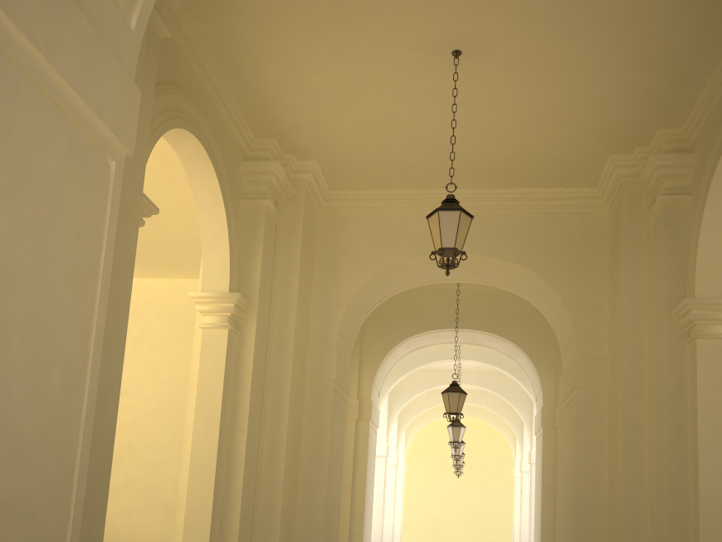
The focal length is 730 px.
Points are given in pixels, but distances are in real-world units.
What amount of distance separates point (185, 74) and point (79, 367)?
5258 mm

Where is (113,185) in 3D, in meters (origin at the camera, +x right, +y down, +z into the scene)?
(-1.42, -0.48, 4.28)

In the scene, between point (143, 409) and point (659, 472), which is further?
point (143, 409)

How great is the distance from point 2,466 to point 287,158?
8.12 metres

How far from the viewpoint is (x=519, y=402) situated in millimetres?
23841

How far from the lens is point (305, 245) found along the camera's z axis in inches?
437

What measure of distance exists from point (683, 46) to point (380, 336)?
9.03 m

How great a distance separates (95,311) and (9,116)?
1131mm

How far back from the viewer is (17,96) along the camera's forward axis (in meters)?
3.42

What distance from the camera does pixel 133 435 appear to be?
52.1 ft

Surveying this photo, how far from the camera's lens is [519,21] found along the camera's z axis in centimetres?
795

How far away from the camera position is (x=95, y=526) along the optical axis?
17.5 ft

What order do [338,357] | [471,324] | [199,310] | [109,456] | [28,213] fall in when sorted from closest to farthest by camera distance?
[28,213]
[109,456]
[199,310]
[338,357]
[471,324]

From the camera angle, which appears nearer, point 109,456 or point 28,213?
point 28,213

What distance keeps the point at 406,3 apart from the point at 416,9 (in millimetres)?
134

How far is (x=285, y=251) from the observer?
10800mm

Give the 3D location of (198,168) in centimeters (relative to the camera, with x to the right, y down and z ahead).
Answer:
(-194, -120, 898)

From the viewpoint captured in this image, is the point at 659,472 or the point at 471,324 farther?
the point at 471,324

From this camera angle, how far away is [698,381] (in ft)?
27.3

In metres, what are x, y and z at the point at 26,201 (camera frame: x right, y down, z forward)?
(-1.55, -0.32, 3.44)

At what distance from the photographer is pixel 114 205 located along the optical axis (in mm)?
4291

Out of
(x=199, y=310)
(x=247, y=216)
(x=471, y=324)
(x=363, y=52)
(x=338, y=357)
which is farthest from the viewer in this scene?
(x=471, y=324)

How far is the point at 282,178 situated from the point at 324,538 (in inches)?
207
